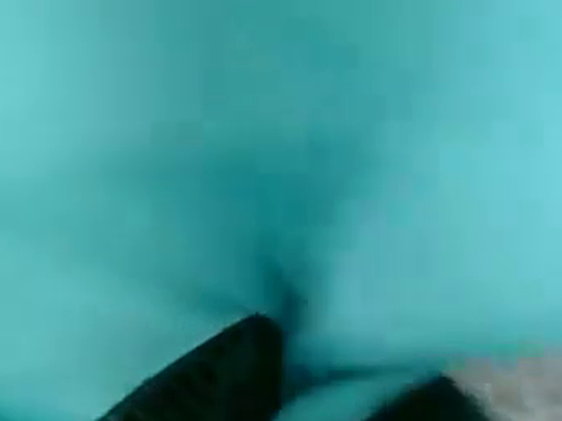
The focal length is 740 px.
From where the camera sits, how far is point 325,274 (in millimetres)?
117

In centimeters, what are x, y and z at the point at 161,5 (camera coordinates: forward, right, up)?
(9.8, -1.5, 2.6)

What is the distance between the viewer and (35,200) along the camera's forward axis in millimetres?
124

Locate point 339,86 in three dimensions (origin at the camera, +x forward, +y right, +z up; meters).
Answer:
(0.100, 0.008, 0.017)

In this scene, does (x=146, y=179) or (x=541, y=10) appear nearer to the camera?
(x=541, y=10)

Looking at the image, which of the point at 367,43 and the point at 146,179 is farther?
the point at 146,179

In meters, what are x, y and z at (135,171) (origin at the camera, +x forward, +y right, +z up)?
(0.116, -0.022, 0.006)

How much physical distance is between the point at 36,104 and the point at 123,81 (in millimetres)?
15

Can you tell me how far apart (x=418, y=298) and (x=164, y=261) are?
44 mm

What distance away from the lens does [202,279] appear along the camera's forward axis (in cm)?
12.8

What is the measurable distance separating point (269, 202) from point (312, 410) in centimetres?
3.3

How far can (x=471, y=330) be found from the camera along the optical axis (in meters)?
0.114

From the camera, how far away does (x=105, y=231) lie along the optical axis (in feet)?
0.413

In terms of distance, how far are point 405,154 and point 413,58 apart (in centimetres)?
1.4

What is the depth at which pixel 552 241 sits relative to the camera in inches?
4.02

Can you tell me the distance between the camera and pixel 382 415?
0.340 ft

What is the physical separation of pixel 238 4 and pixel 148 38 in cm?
1.4

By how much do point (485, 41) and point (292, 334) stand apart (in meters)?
0.060

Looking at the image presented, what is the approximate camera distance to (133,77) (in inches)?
4.16

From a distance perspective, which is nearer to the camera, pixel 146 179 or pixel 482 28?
pixel 482 28

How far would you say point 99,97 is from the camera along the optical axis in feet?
0.356
